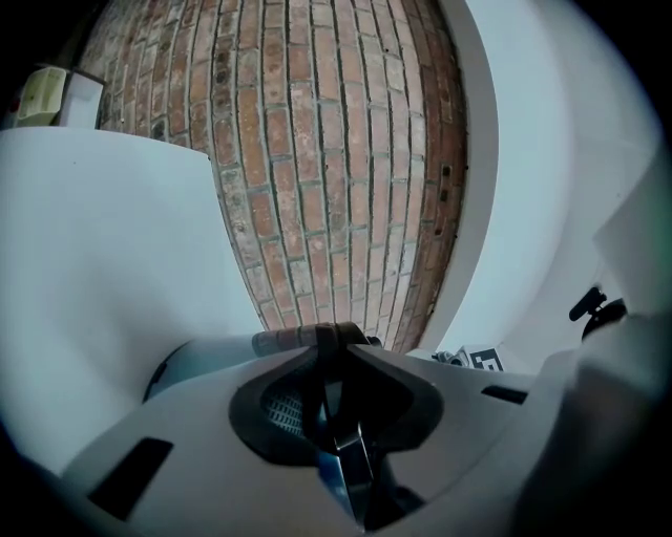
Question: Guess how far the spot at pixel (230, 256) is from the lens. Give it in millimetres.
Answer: The spot at pixel (230, 256) sits about 347 millimetres away.

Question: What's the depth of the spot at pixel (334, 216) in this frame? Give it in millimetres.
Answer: The camera is 381 millimetres from the spot at pixel (334, 216).

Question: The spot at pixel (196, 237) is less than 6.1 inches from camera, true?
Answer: no

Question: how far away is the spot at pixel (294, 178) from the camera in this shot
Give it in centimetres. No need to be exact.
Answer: 32 centimetres from the camera.

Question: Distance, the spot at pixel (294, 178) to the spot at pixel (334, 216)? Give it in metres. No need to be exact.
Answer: My estimate is 0.13 metres.

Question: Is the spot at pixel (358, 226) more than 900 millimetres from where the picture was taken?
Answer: no

